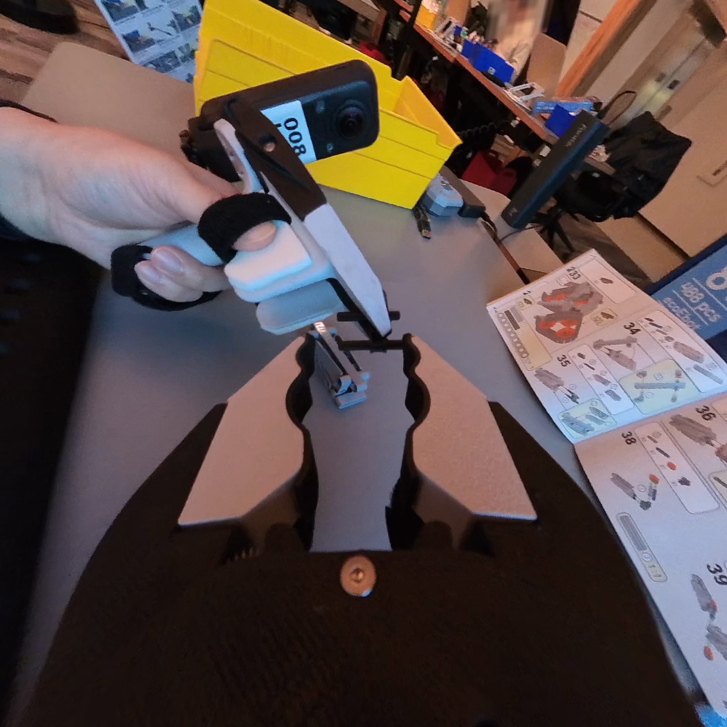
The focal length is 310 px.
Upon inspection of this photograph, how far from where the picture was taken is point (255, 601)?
47mm

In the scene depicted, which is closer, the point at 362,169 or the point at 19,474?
the point at 19,474

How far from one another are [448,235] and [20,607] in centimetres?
51.4

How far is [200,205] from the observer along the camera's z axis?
5.35 inches

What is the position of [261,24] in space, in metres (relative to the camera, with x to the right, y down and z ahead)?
(-0.131, -0.438, 0.393)

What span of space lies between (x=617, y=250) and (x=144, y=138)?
5.037m

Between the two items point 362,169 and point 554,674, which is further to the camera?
point 362,169

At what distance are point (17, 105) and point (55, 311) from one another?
0.319 ft

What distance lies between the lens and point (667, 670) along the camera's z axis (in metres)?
0.044

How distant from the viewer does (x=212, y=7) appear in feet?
1.215

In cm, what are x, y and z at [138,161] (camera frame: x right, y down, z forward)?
(-9.8, -8.8, 13.2)

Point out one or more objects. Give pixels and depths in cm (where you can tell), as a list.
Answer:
- open instruction booklet (613,377): 27.1 cm
- yellow bin (354,157)
- grey beam assembly (342,377): 21.0 cm
- blue box (700,298): 25.7 cm
- grey table (157,374): 18.6 cm

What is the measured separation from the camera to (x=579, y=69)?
247.3 cm

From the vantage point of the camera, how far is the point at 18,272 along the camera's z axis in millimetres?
167

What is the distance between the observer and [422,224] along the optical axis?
0.427 metres

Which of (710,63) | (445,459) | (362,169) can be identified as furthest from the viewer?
(710,63)

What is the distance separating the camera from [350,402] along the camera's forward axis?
0.220 meters

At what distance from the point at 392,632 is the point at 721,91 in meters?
8.553
